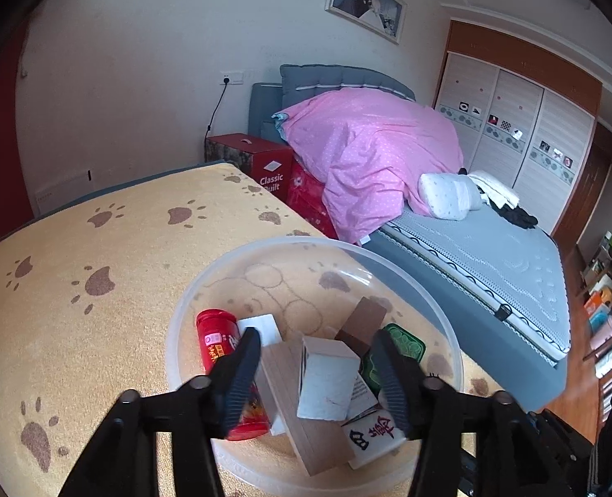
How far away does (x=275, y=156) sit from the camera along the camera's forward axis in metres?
1.280

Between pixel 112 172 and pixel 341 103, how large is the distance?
1402mm

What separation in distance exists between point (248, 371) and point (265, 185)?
129.8 cm

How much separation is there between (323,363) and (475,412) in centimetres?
8.4

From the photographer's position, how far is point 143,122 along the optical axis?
1.112m

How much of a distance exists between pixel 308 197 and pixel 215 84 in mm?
950

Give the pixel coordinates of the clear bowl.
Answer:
(191, 301)

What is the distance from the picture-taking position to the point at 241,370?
0.083m

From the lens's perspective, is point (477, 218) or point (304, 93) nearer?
point (477, 218)

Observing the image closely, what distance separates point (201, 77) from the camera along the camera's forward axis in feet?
3.903

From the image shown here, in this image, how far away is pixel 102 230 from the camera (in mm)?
258

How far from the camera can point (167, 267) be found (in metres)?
0.233

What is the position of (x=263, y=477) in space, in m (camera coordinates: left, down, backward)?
(0.023, 0.113, -0.087)

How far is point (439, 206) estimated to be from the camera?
1122 mm

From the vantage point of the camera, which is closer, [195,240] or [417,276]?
[195,240]

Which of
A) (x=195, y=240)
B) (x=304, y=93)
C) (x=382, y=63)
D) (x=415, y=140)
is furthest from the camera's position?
(x=382, y=63)

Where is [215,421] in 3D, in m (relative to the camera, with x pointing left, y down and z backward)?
(0.028, 0.051, -0.060)

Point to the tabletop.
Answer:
(87,243)

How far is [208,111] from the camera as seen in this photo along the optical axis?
4.421 feet

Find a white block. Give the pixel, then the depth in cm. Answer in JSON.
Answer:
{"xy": [326, 379], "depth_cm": 12.6}
